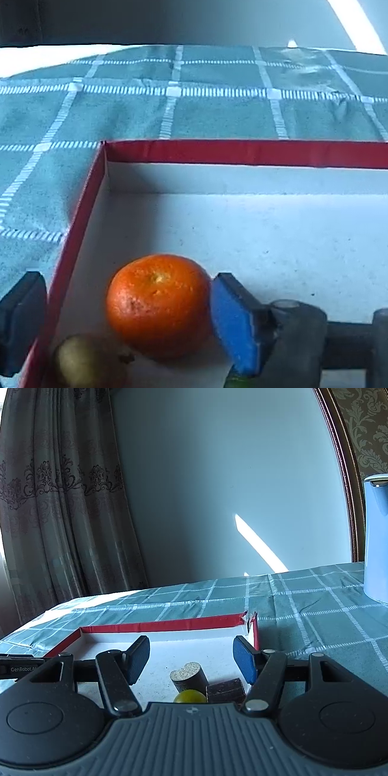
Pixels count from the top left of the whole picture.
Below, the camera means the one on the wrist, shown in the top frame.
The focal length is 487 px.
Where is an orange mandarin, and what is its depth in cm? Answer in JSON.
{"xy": [160, 305], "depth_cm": 17.4}
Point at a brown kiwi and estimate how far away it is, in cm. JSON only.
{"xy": [87, 368], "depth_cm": 15.3}
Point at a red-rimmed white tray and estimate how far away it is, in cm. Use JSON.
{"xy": [313, 150], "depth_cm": 27.3}
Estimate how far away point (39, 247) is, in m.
0.251
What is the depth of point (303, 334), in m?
0.086
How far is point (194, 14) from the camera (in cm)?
111.4
